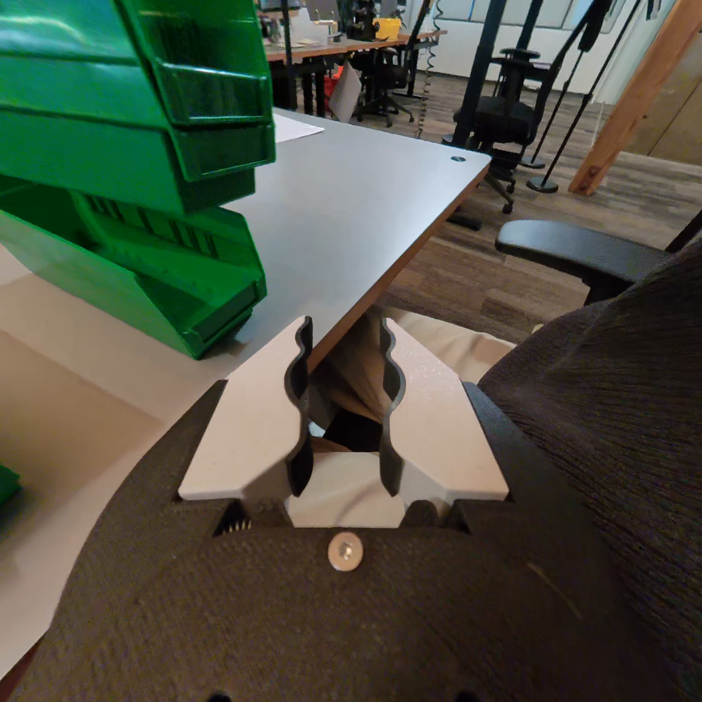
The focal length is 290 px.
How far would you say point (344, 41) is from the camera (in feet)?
9.283

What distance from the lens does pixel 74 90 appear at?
0.166 m

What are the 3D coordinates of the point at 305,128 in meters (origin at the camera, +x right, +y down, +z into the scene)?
(-0.120, -0.579, 0.767)

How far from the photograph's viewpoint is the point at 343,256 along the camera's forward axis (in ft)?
1.303

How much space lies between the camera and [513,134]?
1791mm

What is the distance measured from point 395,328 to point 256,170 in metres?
0.599

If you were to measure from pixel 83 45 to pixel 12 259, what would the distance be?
0.350 meters

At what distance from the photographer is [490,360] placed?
38.1 centimetres

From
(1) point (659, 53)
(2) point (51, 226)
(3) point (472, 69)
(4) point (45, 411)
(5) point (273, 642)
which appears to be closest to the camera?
(5) point (273, 642)

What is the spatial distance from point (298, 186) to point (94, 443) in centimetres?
49.6

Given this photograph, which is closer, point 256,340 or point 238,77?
point 238,77

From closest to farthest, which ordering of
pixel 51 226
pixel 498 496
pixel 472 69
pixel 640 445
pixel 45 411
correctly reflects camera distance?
pixel 498 496
pixel 640 445
pixel 45 411
pixel 51 226
pixel 472 69

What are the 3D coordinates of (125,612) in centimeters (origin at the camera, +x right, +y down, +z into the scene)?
(-3.3, 3.9, 4.3)

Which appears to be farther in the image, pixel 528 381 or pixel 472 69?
pixel 472 69

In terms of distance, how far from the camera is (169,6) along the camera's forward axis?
0.652 ft

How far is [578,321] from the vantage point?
24.8 centimetres

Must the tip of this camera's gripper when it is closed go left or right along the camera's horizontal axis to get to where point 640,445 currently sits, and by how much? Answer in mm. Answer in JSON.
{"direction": "right", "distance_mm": 144}

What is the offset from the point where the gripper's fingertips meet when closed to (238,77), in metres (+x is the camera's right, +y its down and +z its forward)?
(-0.073, -0.163, 0.039)

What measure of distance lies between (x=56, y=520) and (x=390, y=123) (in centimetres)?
430.0

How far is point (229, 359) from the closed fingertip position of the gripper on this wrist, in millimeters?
171

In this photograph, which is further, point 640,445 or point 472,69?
point 472,69

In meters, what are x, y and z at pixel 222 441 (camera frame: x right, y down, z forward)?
(-0.032, 0.023, 0.074)

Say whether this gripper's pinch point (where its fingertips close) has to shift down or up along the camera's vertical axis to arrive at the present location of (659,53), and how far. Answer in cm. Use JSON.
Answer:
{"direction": "up", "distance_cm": 180.0}

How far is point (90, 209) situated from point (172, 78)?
0.930ft

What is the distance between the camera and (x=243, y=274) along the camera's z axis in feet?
0.941

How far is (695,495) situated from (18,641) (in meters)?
0.327

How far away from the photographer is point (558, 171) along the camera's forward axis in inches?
107.64
